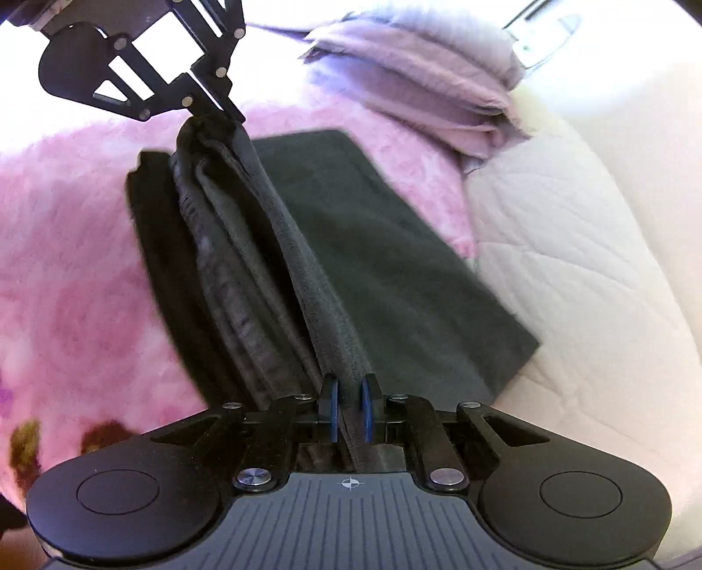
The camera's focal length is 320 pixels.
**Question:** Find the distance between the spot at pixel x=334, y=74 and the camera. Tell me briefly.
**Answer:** About 54.5 centimetres.

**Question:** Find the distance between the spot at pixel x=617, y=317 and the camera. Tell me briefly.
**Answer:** About 28.5 centimetres.

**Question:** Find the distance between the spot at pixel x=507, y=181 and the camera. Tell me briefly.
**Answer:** About 52.4 centimetres.

